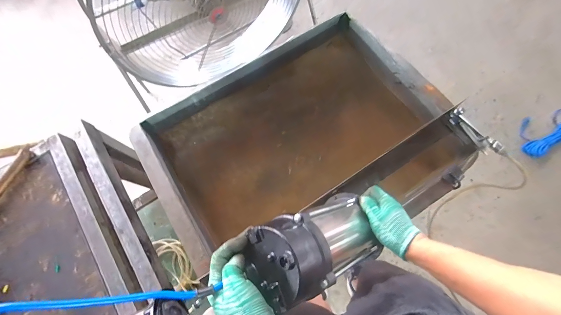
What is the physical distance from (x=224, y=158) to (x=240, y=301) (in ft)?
1.76

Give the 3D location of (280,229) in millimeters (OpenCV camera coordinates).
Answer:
(0, 99, 357)

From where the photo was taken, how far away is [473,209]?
1354 mm

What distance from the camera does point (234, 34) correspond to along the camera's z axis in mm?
1085

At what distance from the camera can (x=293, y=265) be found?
326 mm

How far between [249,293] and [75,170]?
0.59 m

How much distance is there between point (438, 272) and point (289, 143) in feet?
1.78

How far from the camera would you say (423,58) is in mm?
1727

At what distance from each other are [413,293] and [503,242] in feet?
3.80

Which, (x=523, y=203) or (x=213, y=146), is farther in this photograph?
(x=523, y=203)

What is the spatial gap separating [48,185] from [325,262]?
697 mm

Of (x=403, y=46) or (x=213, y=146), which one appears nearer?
(x=213, y=146)

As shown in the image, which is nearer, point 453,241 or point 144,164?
point 144,164

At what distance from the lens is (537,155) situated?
4.742 feet

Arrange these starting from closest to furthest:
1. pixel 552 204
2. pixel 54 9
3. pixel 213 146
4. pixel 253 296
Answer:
1. pixel 253 296
2. pixel 213 146
3. pixel 552 204
4. pixel 54 9

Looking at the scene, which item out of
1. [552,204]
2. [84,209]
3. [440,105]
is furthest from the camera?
[552,204]

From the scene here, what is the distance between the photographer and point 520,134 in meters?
1.46

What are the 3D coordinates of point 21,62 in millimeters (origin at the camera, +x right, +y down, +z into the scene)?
(-1796, -662, 1752)

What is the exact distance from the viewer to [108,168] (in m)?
0.66

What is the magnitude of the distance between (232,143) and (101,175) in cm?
35.5

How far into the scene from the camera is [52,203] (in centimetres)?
62.0

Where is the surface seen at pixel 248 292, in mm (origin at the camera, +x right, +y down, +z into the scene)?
(-41, 173, 331)

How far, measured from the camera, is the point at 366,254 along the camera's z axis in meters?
0.47
